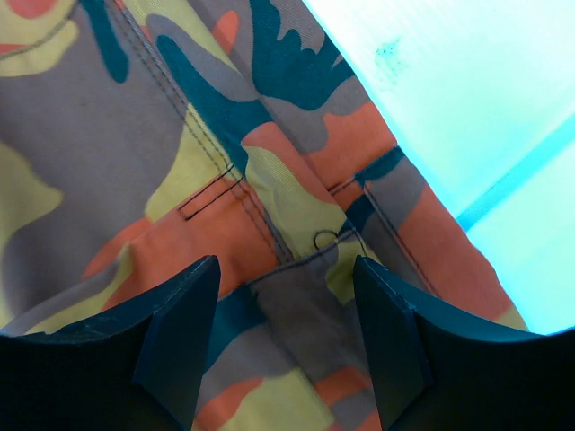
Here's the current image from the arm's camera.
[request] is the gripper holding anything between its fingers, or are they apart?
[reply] fingers apart, nothing clearly gripped
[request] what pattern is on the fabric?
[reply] It has a camouflage-style print in orange, grey, yellow and dark teal.
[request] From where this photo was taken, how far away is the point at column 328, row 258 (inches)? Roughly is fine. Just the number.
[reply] 6
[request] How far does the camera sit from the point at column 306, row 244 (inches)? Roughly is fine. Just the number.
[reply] 6
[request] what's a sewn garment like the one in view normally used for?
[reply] being worn on the body
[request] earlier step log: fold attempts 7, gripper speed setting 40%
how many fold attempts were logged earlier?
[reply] 7 attempts
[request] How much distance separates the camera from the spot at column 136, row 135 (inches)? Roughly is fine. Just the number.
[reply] 6
